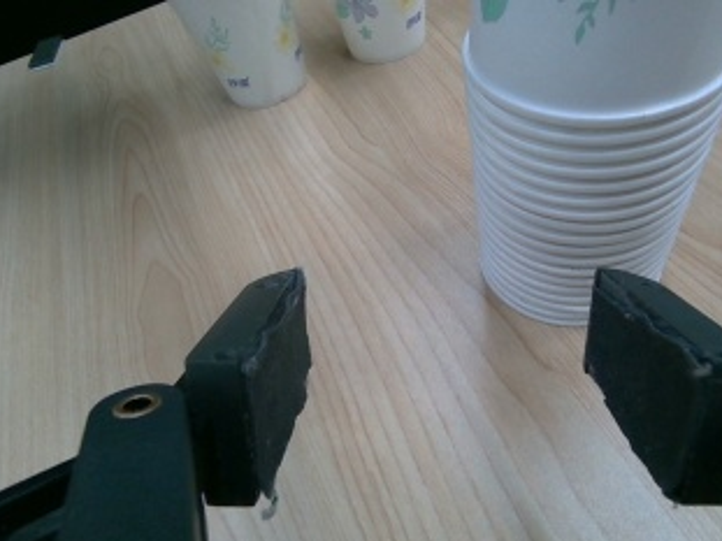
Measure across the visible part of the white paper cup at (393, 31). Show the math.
True span ≈ 5.1 cm
Edge pixels: (342, 31), (423, 31)
Span in the image = 423 - 342 = 81 px
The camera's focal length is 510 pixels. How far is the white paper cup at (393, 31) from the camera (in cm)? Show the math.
Depth = focal length × true span / span in the image = 510 × 5.1 / 81 = 32.1 cm
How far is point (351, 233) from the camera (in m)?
0.24
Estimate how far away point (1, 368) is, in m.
0.23
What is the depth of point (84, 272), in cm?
25.5
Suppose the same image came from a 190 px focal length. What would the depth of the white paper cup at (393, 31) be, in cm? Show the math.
Depth = focal length × true span / span in the image = 190 × 5.1 / 81 = 12.0 cm
